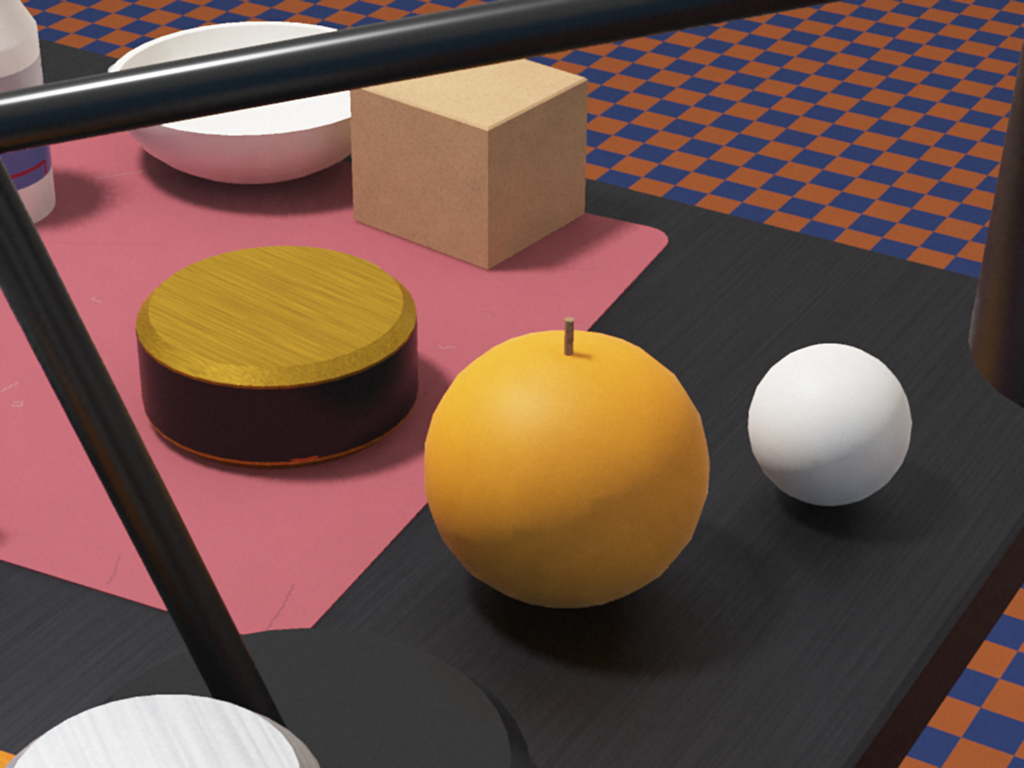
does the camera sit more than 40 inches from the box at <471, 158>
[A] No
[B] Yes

A

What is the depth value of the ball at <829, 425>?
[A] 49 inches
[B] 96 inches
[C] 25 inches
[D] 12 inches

C

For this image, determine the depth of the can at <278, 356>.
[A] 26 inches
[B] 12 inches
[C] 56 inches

A

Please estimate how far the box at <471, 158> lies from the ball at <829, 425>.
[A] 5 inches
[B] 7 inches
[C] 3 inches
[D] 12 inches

B

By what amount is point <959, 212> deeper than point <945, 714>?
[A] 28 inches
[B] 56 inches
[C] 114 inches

A

